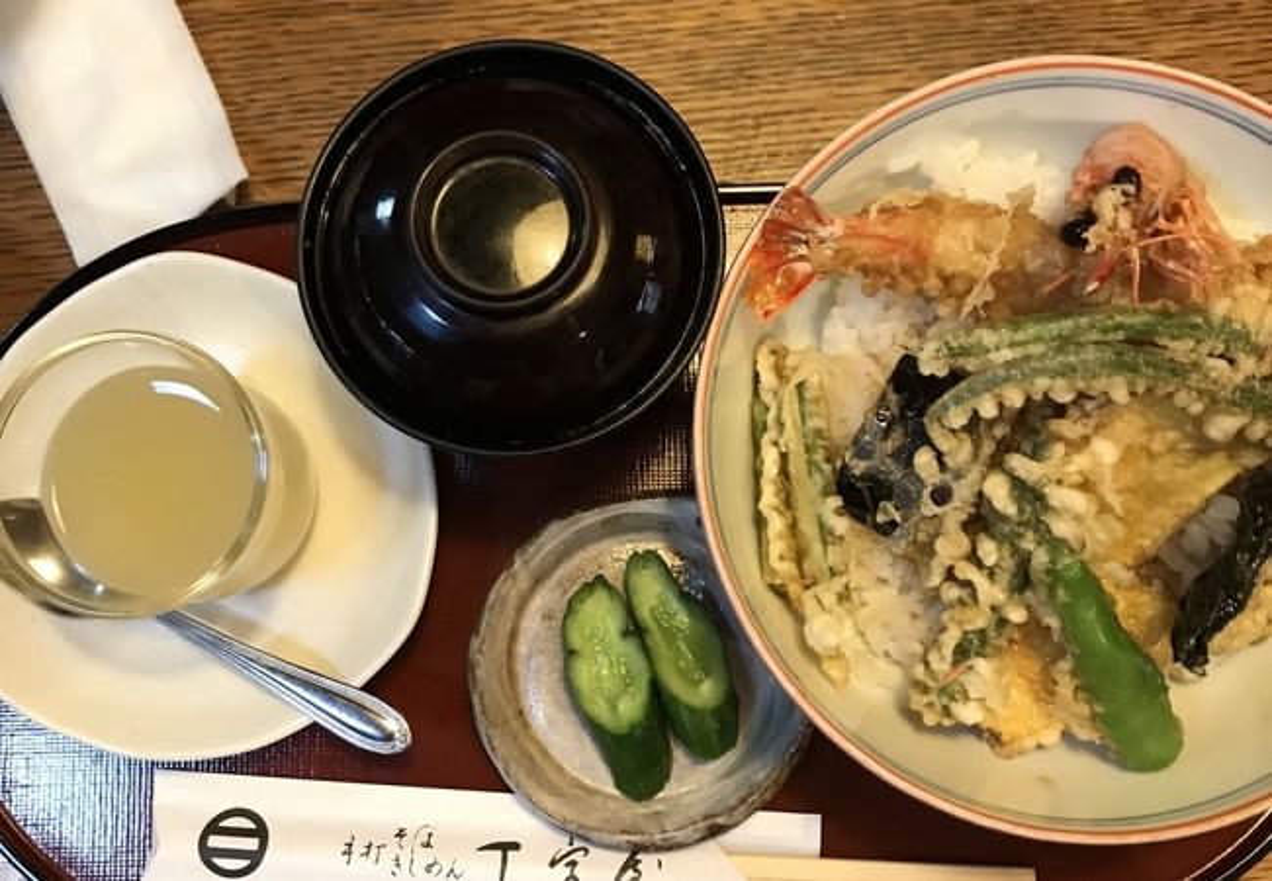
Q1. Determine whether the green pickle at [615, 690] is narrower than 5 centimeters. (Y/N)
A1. Y.

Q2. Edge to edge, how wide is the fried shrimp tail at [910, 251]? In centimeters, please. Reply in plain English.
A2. Somewhere near 2.5 centimeters.

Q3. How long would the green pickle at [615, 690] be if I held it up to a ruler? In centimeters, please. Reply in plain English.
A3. Looks like 6.2 centimeters.

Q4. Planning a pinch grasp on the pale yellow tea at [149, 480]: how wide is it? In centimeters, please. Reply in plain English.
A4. Somewhere near 6.3 centimeters.

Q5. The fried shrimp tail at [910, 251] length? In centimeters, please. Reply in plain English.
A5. It's about 8.0 centimeters long.

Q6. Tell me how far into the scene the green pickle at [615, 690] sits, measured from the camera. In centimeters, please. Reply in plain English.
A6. The depth is 49.8 centimeters.

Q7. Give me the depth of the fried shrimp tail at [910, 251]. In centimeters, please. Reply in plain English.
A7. 45.1 centimeters from the camera.

